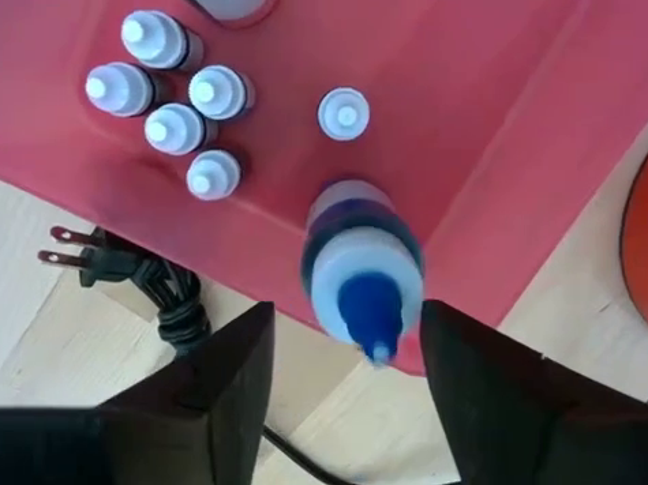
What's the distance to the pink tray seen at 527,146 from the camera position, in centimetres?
~19.1 cm
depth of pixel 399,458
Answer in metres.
~0.237 m
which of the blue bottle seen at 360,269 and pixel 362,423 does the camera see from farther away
pixel 362,423
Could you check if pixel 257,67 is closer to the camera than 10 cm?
nope
